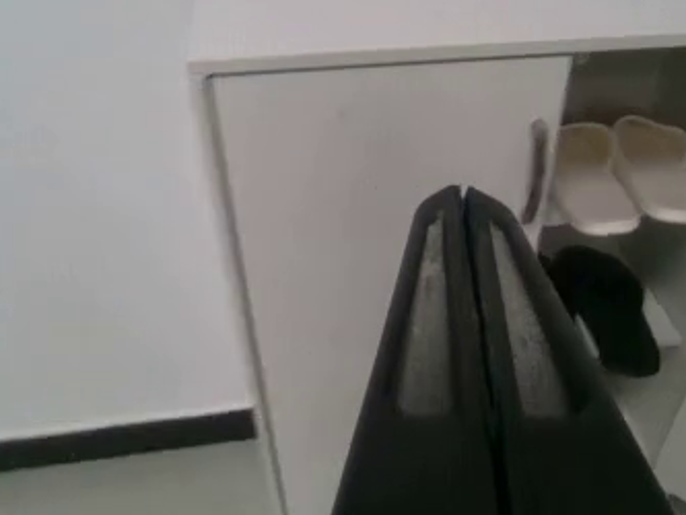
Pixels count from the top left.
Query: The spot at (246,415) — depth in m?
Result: 0.946
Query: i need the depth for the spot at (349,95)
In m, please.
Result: 0.391
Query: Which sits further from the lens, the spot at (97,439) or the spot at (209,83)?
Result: spot at (97,439)
